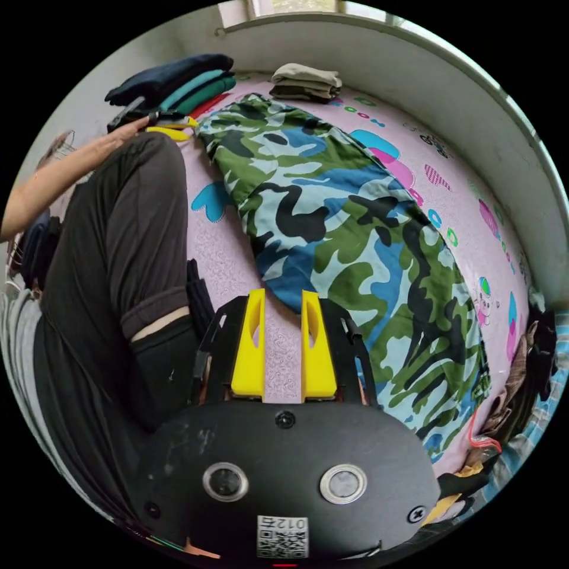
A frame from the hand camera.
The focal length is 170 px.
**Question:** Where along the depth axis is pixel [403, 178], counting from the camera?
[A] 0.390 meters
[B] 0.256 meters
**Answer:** [B]

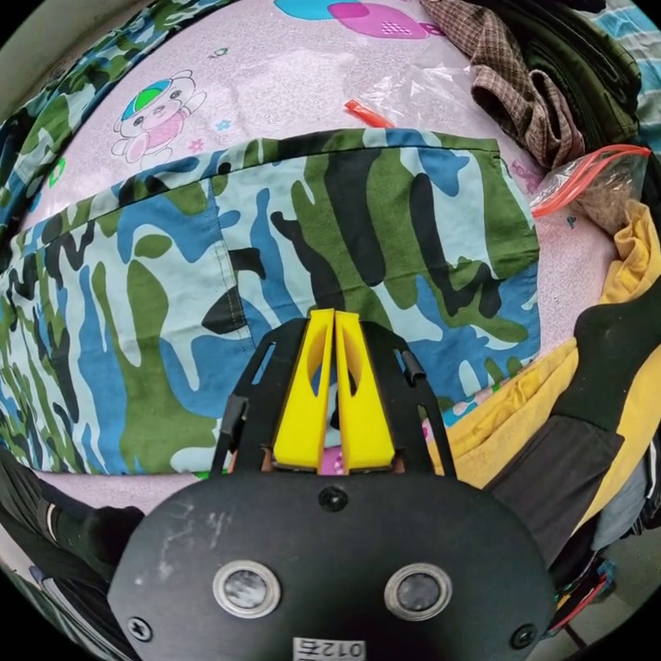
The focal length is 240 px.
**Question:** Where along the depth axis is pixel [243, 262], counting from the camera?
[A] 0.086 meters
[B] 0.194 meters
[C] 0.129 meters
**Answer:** [B]

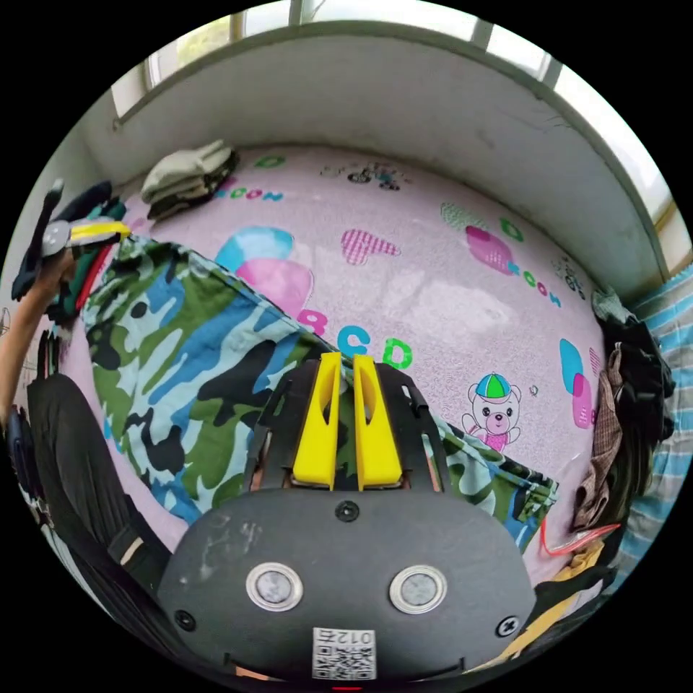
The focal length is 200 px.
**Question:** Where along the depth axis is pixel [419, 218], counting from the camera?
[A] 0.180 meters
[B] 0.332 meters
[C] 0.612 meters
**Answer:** [B]

